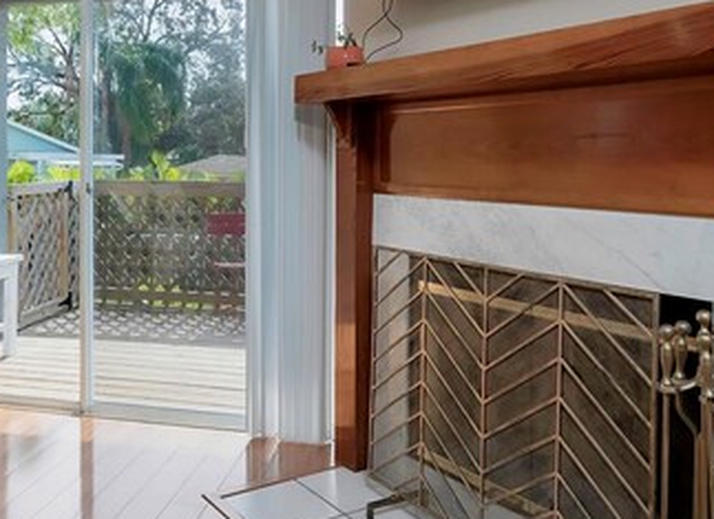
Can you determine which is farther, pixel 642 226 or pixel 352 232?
pixel 352 232

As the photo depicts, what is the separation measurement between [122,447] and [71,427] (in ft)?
1.11

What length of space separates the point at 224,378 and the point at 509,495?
4.51 ft

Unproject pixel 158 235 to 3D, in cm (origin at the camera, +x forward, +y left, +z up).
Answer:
(299, 81, 10)

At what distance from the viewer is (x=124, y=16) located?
9.48 ft

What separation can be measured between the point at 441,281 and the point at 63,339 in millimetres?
2926

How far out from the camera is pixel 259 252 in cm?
283

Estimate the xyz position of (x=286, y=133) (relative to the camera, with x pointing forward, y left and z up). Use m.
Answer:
(2.76, 0.27, 0.47)

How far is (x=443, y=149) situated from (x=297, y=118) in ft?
2.50

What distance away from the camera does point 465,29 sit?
2.22 m

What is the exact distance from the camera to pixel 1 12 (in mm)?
3927

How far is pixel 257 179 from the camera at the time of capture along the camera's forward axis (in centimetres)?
280

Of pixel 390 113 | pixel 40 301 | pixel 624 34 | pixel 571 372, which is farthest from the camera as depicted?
pixel 40 301

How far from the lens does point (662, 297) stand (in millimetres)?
1618

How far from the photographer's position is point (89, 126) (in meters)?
2.94

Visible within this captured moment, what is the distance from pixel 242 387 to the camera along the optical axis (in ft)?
9.83

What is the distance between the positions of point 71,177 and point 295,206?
246cm

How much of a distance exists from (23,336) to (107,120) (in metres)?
1.95

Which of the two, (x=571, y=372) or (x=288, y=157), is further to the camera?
(x=288, y=157)

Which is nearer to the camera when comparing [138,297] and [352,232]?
[352,232]

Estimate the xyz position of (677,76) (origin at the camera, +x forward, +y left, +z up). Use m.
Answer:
(1.55, -0.63, 0.37)

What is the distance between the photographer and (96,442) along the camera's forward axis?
2773mm

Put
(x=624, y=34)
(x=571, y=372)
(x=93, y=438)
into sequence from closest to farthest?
(x=624, y=34) → (x=571, y=372) → (x=93, y=438)
